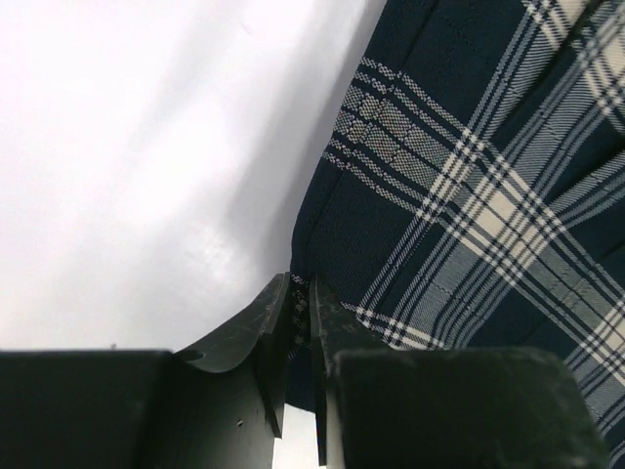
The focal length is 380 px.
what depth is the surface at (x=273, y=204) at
19.5 centimeters
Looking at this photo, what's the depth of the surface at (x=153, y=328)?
20.6 centimeters
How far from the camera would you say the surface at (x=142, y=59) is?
17.5 centimeters
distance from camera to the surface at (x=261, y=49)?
17.7 centimeters
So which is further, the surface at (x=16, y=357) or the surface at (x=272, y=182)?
The surface at (x=272, y=182)
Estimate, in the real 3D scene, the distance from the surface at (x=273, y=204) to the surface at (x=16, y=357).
16.3 centimeters
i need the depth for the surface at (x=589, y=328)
17.3 centimeters
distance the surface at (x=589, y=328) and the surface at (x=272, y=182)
16.4 centimeters
